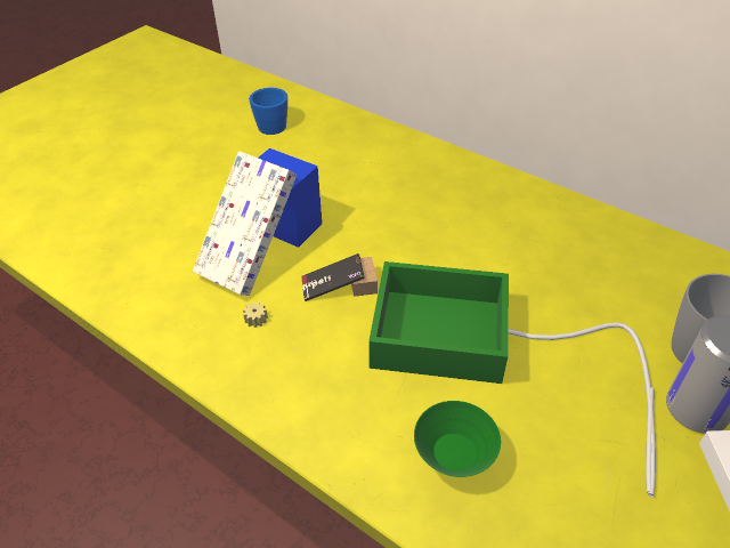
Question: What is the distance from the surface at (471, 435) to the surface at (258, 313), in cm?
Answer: 29.4 centimetres

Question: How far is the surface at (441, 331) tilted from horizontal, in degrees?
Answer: 0°

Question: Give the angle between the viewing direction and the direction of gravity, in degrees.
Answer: 45°

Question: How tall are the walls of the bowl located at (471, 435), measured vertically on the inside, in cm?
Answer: 2.9 centimetres

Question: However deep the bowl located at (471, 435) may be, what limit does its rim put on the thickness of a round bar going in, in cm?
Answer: 8.5 centimetres

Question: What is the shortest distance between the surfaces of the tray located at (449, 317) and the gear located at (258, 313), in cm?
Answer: 13.6 centimetres

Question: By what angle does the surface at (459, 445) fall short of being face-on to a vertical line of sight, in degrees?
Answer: 0°

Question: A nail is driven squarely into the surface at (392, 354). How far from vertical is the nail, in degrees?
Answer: 90°

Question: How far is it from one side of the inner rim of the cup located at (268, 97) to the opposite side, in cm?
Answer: 5.4 centimetres

